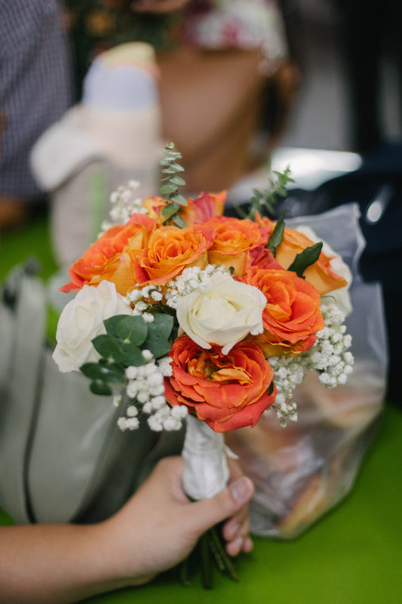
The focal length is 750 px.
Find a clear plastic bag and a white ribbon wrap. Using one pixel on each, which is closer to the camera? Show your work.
Clear plastic bag: pixel (322, 412), depth ≈ 70.1 cm
White ribbon wrap: pixel (204, 460), depth ≈ 57.1 cm
Compare the depths: 57.1 < 70.1
Answer: white ribbon wrap
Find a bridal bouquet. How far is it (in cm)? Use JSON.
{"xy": [204, 319], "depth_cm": 46.1}
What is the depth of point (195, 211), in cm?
54.9
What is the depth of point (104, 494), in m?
0.643
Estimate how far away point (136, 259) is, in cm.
49.5
